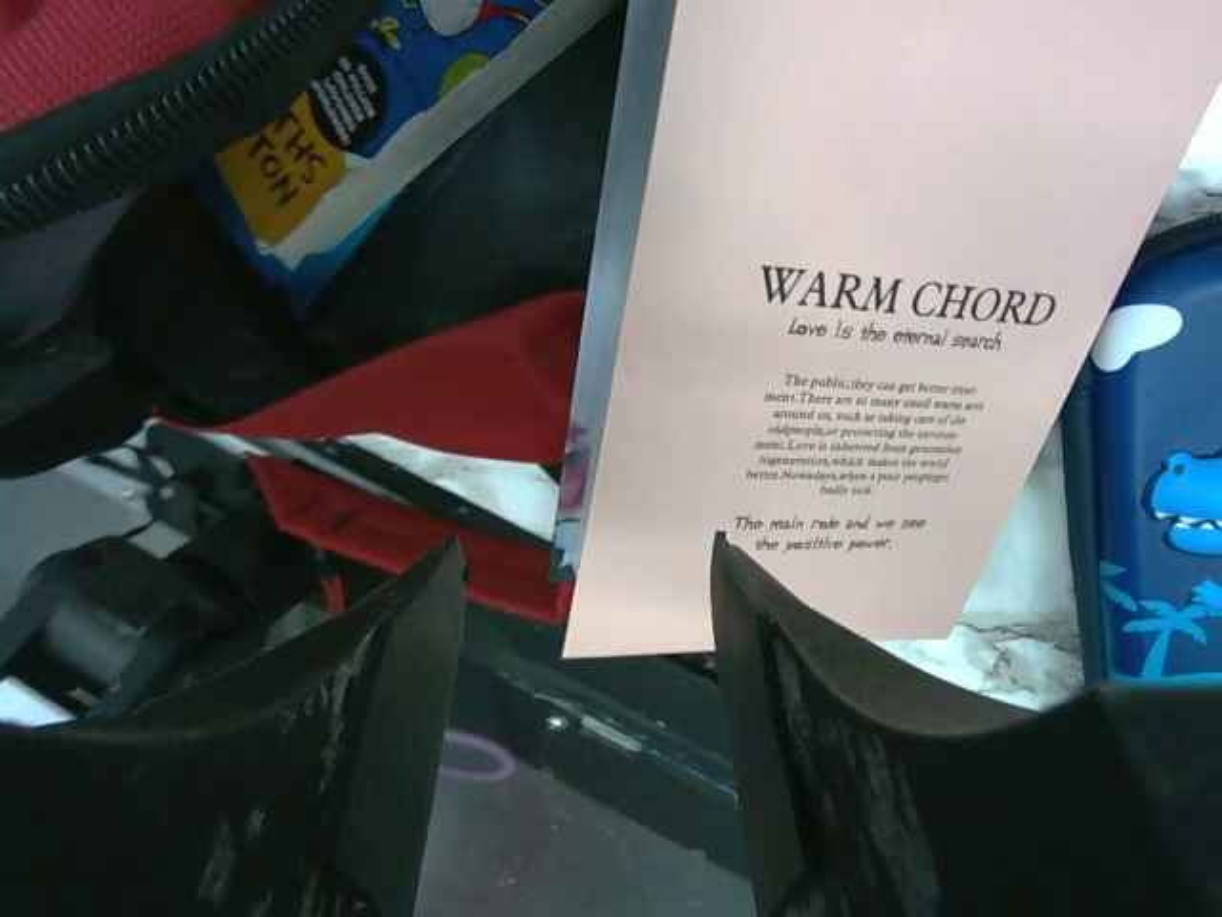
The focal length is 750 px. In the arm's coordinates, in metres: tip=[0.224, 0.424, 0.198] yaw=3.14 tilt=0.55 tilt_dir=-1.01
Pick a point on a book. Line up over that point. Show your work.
Book: at (875, 214)
Spot straight below the gripper: (677, 430)
Offset right in the picture ≈ 0.047 m
Offset up in the picture ≈ 0.058 m
Picture right, in the arm's axes = (cos(yaw), sin(yaw)) = (cos(3.14), sin(3.14)) = (-1.000, 0.002)
Picture up, in the arm's axes = (-sin(yaw), cos(yaw)) = (-0.002, -1.000)
Move = offset right × picture right + offset up × picture up = 0.047 × (-1.000, 0.002) + 0.058 × (-0.002, -1.000) = (-0.047, -0.058) m
Target = tip + move = (0.224, 0.424) + (-0.047, -0.058) = (0.177, 0.366) m
Length of the move = √((-0.047)² + (-0.058)²) = 0.075 m
Lined up before the move (within 0.02 m)? 0.075 ≥ 0.02, so no
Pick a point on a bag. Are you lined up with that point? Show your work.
Bag: at (440, 344)
Spot straight below the gripper: (677, 430)
Offset right in the picture ≈ -0.080 m
Offset up in the picture ≈ 0.018 m
Picture right, in the arm's axes = (cos(yaw), sin(yaw)) = (cos(3.14), sin(3.14)) = (-1.000, 0.002)
Picture up, in the arm's axes = (-sin(yaw), cos(yaw)) = (-0.002, -1.000)
Move = offset right × picture right + offset up × picture up = -0.080 × (-1.000, 0.002) + 0.018 × (-0.002, -1.000) = (0.080, -0.018) m
Target = tip + move = (0.224, 0.424) + (0.080, -0.018) = (0.304, 0.406) m
Length of the move = √(0.080² + (-0.018)²) = 0.082 m
Lined up (within 0.02 m)? 0.082 ≥ 0.02, so no
